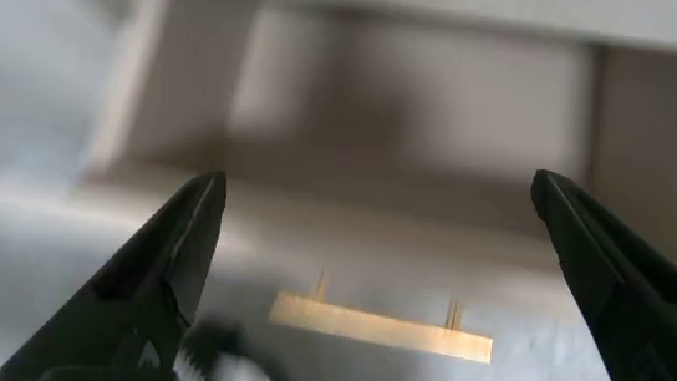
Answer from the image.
**Question:** Estimate the true distance between the spot at pixel (573, 79) and the open drawer at pixel (416, 103).
**Answer:** 14.1 centimetres

**Question:** Estimate the true distance between the spot at pixel (30, 278) and the spot at pixel (490, 89).
**Answer:** 81.8 centimetres

**Question:** Estimate the true distance between the spot at pixel (359, 90) and the spot at pixel (118, 105).
**Answer:** 20.2 centimetres

**Question:** Estimate the true distance between the spot at pixel (366, 80) and the spot at pixel (498, 169).
**Answer:** 14.5 centimetres

